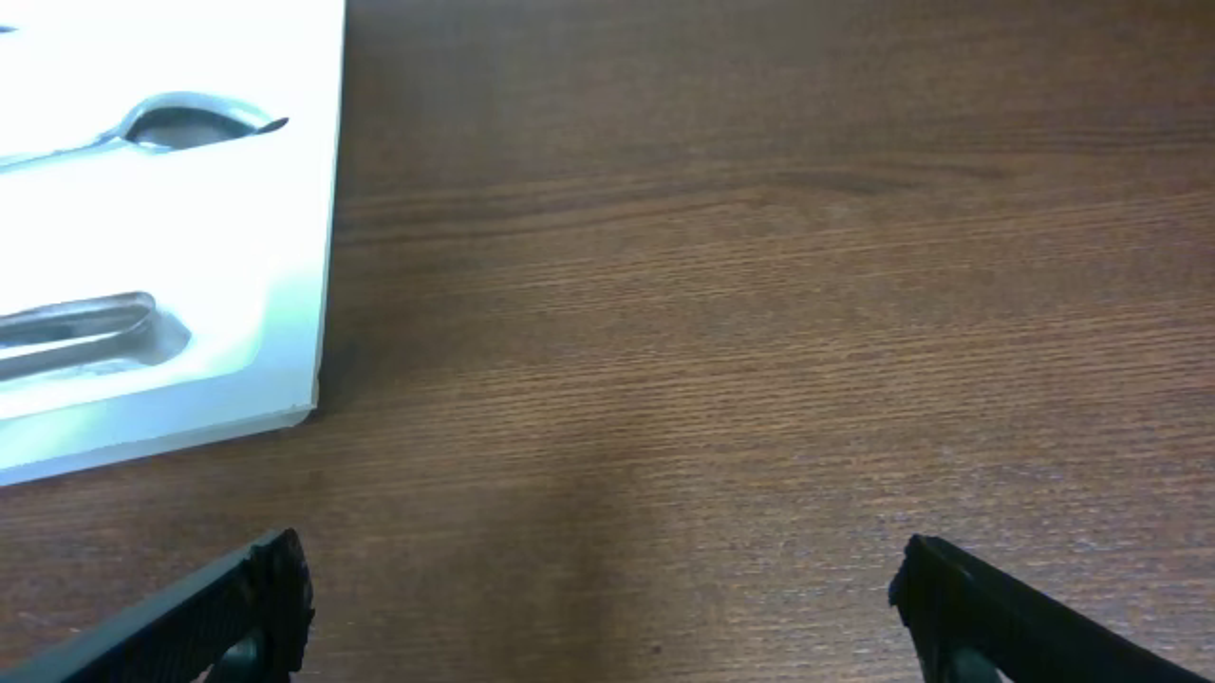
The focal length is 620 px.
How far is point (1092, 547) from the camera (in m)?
0.17
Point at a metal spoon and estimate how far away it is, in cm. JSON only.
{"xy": [175, 122], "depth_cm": 27.6}
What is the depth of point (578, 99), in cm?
28.9
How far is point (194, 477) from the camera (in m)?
0.21
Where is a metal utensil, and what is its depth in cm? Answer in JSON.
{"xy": [107, 329], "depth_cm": 21.5}
